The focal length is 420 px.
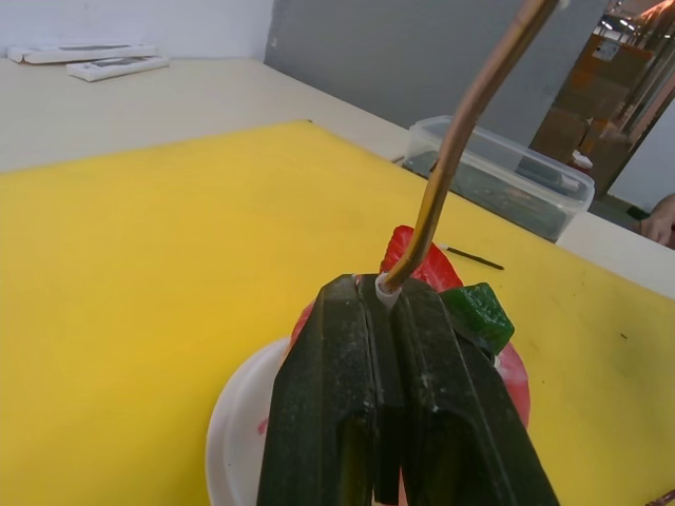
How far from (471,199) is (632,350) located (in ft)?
0.727

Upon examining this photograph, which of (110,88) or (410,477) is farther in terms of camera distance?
(110,88)

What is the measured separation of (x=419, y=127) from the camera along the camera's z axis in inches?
18.63

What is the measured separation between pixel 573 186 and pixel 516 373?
447 millimetres

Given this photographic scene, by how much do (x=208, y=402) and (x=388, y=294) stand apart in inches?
5.17

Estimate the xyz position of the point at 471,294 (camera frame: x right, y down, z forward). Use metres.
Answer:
(0.028, 0.008, 0.088)

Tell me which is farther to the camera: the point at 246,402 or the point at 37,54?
the point at 37,54

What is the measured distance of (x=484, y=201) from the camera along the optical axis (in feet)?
1.496

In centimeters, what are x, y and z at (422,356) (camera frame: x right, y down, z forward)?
(1.2, 1.5, 6.2)

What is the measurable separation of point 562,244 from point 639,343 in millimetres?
177

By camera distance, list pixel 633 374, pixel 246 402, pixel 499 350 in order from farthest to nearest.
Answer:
pixel 633 374, pixel 246 402, pixel 499 350

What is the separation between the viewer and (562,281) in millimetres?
353

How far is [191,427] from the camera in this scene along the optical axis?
0.165 metres

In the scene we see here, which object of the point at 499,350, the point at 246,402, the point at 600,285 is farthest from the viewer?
the point at 600,285

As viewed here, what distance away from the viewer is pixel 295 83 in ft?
2.441

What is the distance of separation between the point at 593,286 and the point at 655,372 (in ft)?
0.333

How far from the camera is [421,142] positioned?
1.555 feet

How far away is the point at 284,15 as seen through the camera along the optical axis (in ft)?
2.728

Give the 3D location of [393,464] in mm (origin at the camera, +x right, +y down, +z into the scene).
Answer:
(8, 31, 61)

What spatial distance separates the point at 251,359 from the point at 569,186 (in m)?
0.441

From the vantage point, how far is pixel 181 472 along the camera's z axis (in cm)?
15.1

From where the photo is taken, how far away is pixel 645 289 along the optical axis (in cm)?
38.5

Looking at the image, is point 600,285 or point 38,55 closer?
point 600,285
